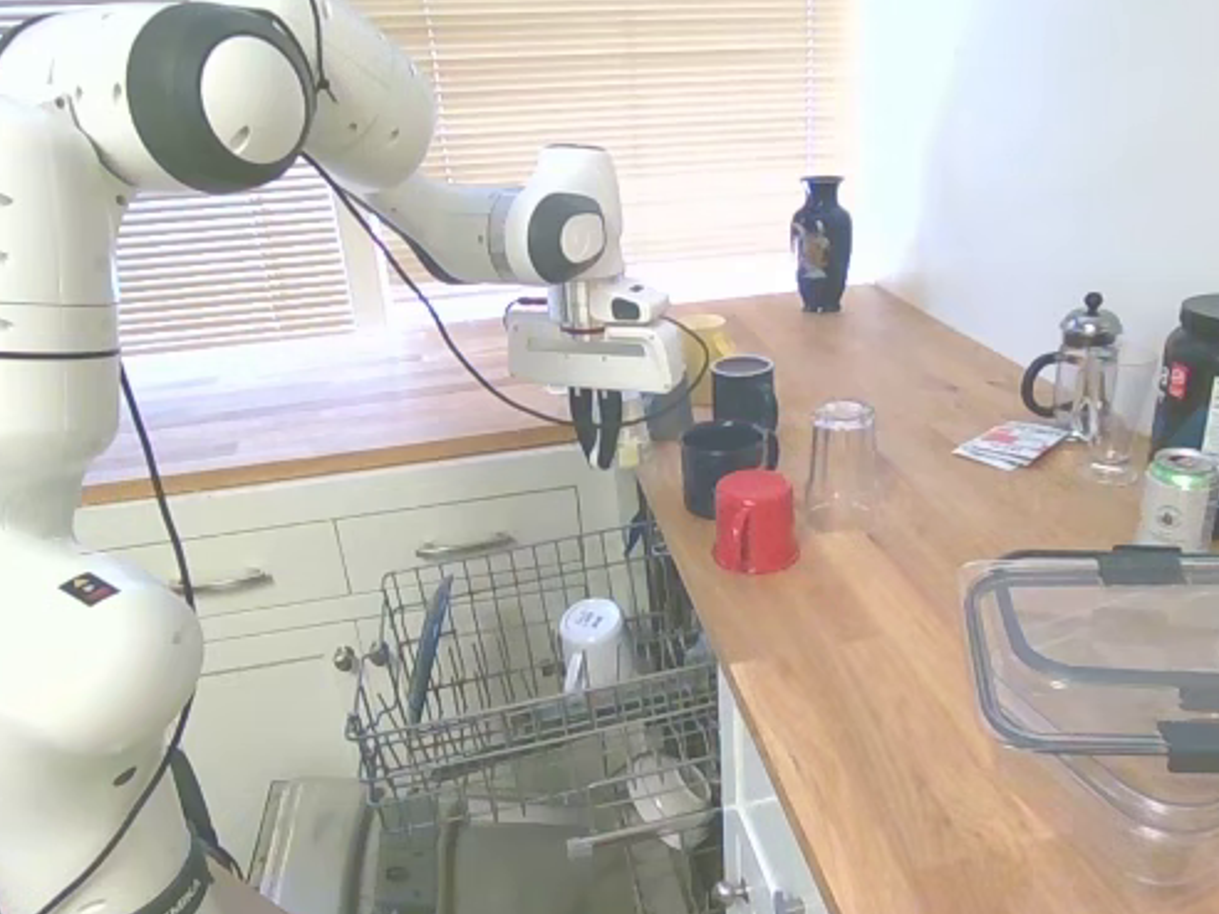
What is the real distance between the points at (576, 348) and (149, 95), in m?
0.569
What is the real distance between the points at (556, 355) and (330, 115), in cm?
42.9
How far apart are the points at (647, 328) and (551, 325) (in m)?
0.118
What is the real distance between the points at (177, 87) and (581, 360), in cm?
57.2
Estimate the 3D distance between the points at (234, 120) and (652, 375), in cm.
55.0
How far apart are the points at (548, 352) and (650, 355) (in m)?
0.123
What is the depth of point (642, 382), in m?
1.039
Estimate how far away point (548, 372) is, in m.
1.079
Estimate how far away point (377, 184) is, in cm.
75.6
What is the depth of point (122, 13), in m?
0.548
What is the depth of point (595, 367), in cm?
105.4
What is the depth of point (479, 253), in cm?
92.6
